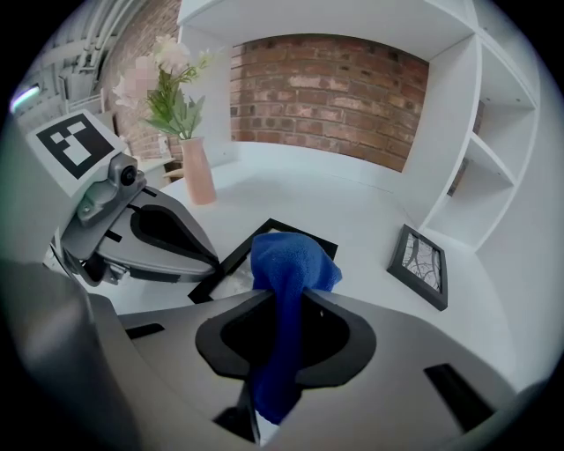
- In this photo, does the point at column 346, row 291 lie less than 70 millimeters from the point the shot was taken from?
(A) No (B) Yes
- A
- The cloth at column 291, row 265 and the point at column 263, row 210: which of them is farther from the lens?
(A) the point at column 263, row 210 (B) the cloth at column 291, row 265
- A
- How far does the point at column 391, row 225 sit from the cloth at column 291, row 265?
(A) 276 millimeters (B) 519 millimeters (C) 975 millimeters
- A
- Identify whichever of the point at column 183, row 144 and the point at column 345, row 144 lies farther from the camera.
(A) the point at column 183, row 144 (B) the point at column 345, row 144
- B
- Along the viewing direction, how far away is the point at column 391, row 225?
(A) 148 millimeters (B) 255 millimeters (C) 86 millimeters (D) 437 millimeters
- B
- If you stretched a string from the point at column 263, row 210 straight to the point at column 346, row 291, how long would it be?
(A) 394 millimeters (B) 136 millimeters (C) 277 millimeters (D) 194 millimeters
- D
